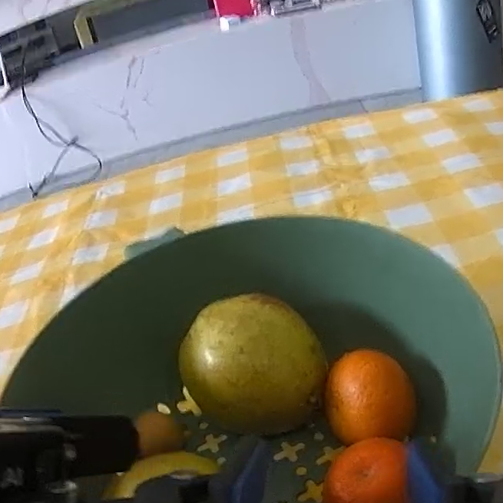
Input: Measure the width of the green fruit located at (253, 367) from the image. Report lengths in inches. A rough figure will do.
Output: 3
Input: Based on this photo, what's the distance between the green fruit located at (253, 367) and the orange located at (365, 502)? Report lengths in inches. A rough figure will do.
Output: 3
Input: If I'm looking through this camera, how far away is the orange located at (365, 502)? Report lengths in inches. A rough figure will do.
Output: 8
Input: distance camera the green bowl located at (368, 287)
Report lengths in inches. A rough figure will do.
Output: 11
